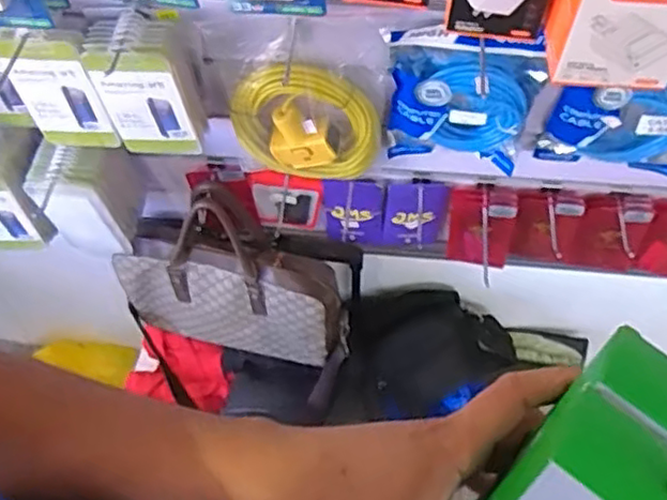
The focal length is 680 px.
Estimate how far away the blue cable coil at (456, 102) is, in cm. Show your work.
Edges: (390, 79), (547, 79)
Real size ≈ 17.9 cm
Apparent size = 547 − 390 = 157 px
Distance from the camera = focal length × real size ÷ apparent size = 680 × 17.9 ÷ 157 = 77.5 cm
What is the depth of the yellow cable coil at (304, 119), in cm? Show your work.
Edges: (231, 119), (380, 119)
Real size ≈ 17.9 cm
Apparent size = 380 − 231 = 149 px
Distance from the camera = focal length × real size ÷ apparent size = 680 × 17.9 ÷ 149 = 81.7 cm
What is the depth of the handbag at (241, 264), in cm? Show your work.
Edges: (140, 226), (327, 360)
Real size ≈ 36.5 cm
Apparent size = √((327 − 140)² + (360 − 226)²) = 230 px
Distance from the camera = focal length × real size ÷ apparent size = 680 × 36.5 ÷ 230 = 107.9 cm
